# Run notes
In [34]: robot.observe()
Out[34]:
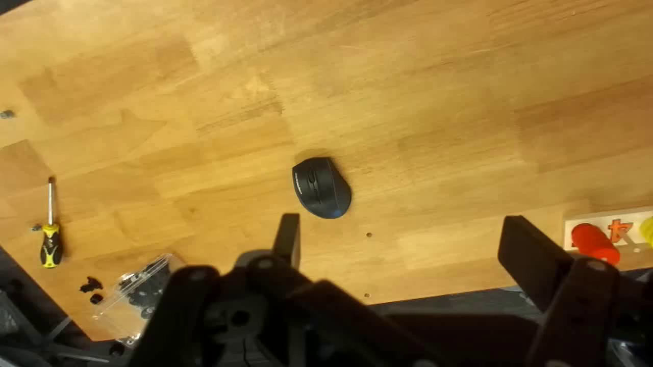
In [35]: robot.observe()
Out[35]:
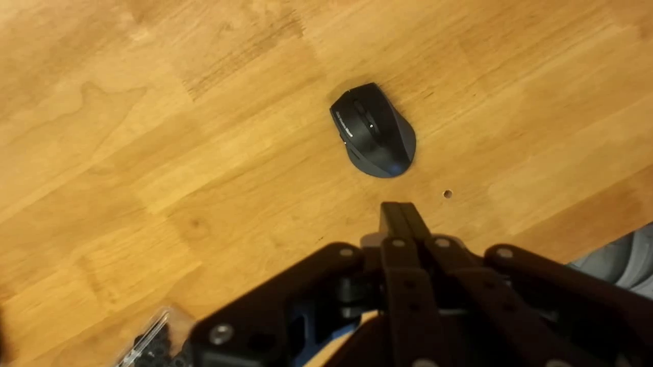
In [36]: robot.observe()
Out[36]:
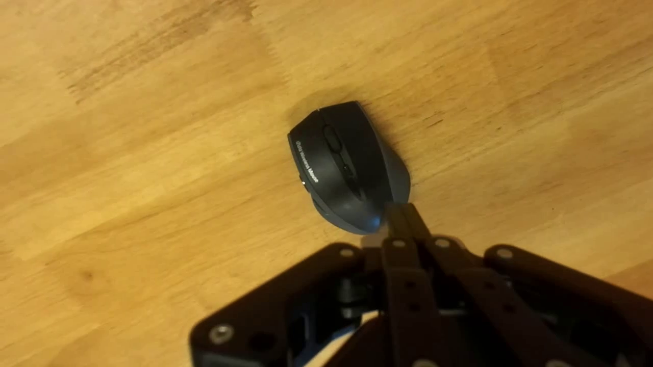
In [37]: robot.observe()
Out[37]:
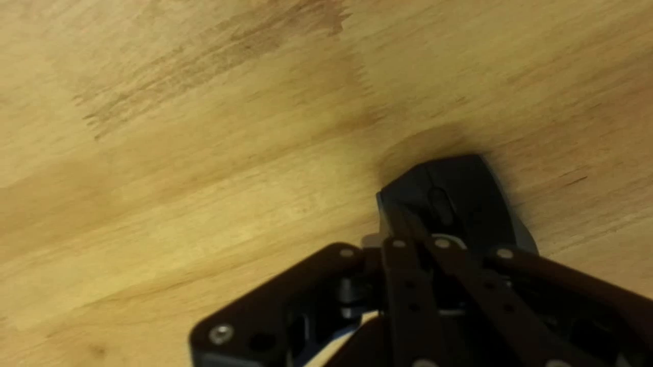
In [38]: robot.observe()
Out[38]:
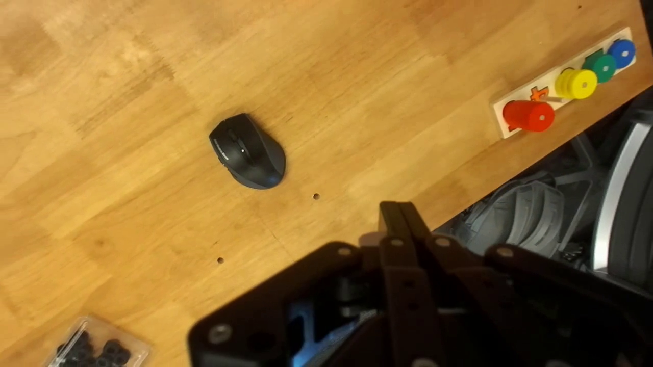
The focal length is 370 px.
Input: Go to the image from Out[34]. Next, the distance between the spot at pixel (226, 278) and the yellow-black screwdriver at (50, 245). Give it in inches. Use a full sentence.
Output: From the spot at pixel (226, 278) to the yellow-black screwdriver at (50, 245) it is 27.9 in.
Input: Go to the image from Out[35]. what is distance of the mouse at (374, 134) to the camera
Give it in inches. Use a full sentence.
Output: The camera is separated from the mouse at (374, 134) by 14.5 in.
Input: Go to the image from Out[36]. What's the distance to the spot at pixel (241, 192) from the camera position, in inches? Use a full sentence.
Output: The spot at pixel (241, 192) appears at a camera distance of 10.9 in.
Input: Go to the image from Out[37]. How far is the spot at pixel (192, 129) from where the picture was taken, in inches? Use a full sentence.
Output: Judging by eye, the spot at pixel (192, 129) is 7.2 in from the camera.
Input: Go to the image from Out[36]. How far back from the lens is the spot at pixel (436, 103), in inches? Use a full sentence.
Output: The spot at pixel (436, 103) sits 10.4 in from the camera.
